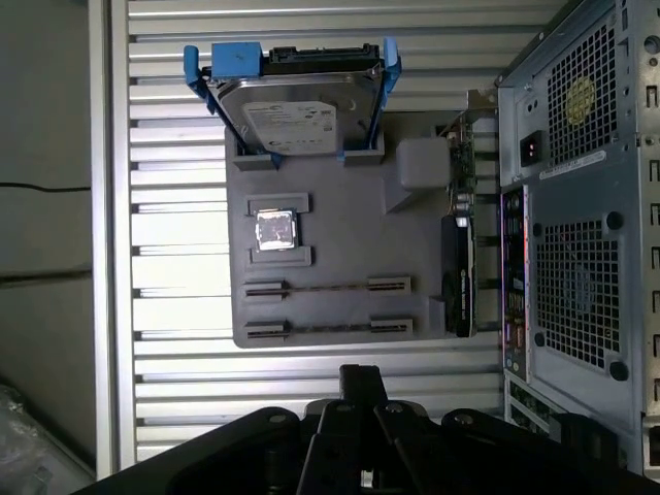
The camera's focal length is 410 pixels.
Which one is more in the foreground, the graphics card or the grey fixture tray?
graphics card
Which one is more in the foreground, the small square chip or the blue bracket?
blue bracket
Straight-line distance, the blue bracket at (236, 60) to the small square chip at (275, 229)? In centimetres, please.
16
Can I get the width of the small square chip? In centimetres, please.
3
How far is the graphics card at (460, 277) to the grey fixture tray at (339, 223)? In centimetres, please.
12
